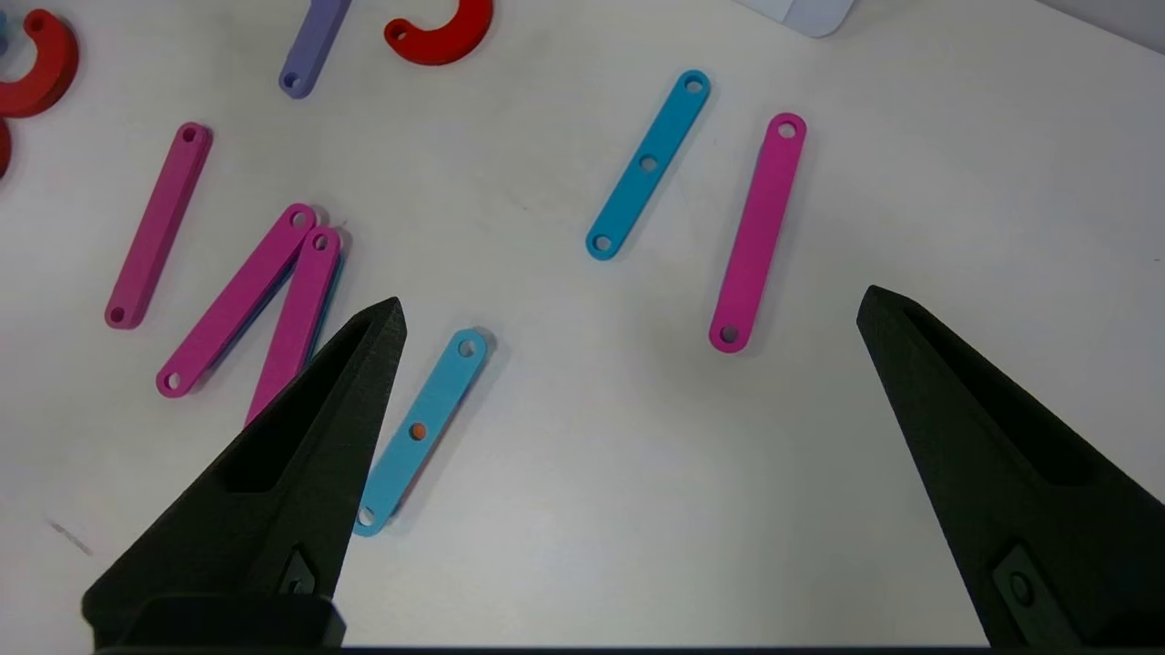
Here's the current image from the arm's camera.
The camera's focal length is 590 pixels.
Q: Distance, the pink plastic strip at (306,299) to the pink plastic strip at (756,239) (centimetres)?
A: about 24.4 centimeters
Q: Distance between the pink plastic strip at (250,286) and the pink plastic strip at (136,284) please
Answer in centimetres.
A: about 7.4 centimeters
